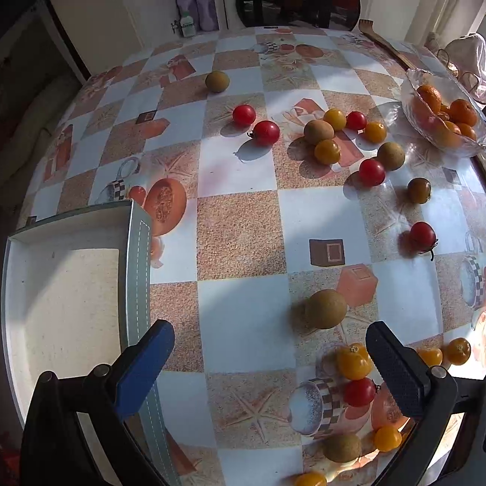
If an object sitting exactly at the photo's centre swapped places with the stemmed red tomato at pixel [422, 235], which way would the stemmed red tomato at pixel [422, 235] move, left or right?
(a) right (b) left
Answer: b
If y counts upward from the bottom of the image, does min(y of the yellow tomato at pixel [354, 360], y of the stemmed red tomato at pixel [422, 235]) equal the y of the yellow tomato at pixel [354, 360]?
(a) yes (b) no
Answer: a
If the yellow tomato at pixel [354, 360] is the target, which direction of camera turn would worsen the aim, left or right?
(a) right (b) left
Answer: b
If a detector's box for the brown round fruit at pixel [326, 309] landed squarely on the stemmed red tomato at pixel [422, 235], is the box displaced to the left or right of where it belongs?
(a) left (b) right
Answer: b
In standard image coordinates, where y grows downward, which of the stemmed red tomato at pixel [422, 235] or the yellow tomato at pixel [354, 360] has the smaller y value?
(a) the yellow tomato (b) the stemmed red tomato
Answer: b
